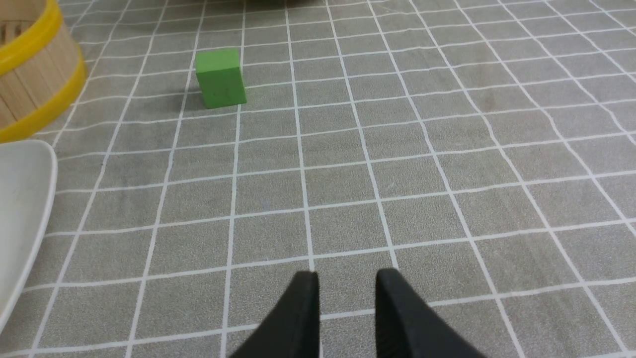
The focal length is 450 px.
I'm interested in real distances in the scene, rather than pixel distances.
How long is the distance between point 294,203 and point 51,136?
20.2cm

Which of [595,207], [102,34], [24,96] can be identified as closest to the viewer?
[595,207]

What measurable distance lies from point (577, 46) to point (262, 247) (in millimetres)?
328

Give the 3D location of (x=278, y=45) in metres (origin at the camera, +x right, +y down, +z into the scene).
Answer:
(-0.036, -0.131, 0.422)

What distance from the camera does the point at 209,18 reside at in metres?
0.474

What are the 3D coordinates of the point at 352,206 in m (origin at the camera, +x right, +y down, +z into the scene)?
(0.022, 0.013, 0.271)

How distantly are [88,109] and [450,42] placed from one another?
12.42 inches

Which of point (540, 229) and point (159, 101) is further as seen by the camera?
point (159, 101)

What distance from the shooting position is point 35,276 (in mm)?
248

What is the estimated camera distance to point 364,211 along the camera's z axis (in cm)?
26.8

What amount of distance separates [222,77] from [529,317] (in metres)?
0.257

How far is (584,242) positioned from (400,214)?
0.322ft

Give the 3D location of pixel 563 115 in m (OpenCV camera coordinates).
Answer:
(0.175, -0.049, 0.322)

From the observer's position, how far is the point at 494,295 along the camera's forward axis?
0.731 feet

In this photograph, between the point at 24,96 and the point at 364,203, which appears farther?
the point at 24,96

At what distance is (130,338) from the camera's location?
0.218m

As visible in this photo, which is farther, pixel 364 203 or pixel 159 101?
pixel 159 101

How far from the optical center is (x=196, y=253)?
0.252 metres

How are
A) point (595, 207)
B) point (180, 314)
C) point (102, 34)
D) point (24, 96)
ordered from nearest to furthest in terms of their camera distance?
point (180, 314), point (595, 207), point (24, 96), point (102, 34)

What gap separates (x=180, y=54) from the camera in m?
0.420

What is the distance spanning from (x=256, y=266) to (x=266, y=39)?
26.5cm

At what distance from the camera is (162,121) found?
0.345 metres

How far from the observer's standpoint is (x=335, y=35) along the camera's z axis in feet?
1.412
